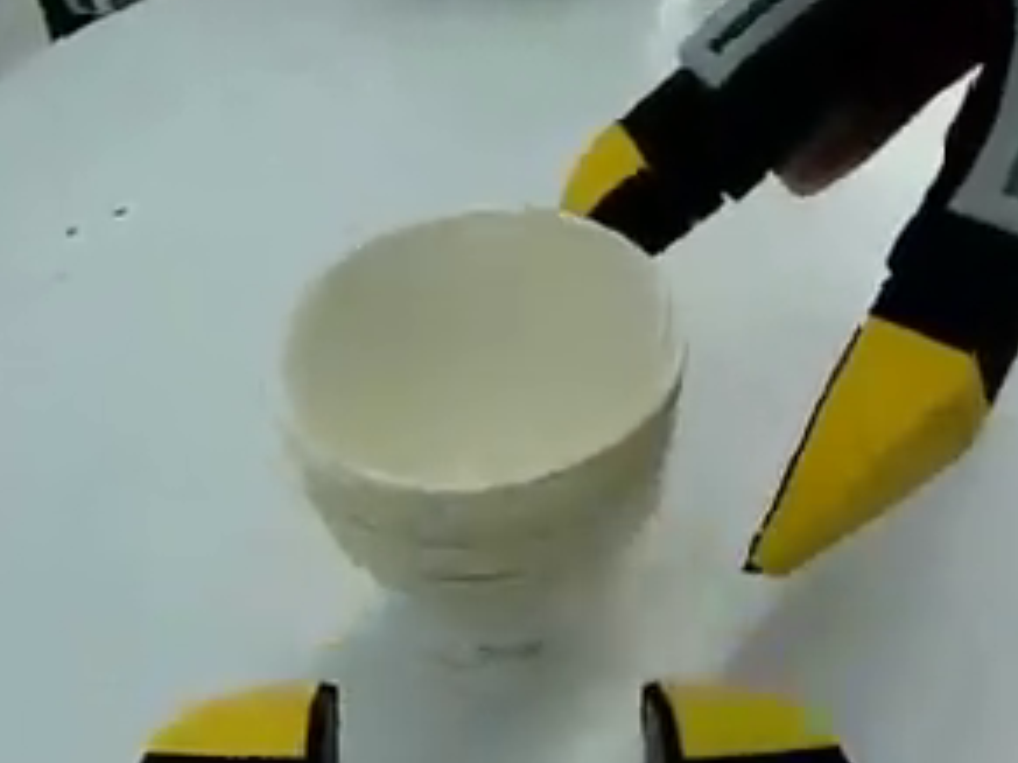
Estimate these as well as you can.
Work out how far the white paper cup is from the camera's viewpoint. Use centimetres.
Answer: 13.4
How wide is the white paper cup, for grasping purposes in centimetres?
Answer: 6.5
